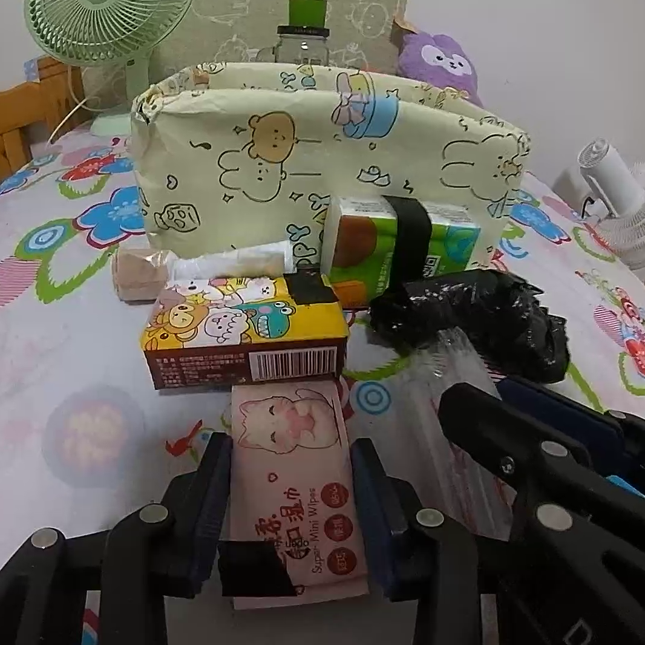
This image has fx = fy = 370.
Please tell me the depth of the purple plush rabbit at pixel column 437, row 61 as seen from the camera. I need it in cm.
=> 41.3 centimeters
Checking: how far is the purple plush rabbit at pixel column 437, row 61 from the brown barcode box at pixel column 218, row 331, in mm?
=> 580 millimeters
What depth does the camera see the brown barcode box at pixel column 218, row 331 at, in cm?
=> 13.1 centimeters
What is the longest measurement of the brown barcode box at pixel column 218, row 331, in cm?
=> 7.5 centimeters
